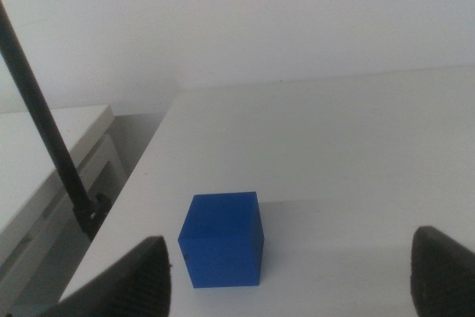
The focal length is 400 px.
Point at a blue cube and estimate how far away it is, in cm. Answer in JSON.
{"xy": [222, 239], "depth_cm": 25.2}
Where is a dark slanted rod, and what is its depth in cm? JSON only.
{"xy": [44, 124], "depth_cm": 39.6}
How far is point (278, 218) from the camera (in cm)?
34.2
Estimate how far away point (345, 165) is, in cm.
40.2
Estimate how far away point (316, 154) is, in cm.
42.4
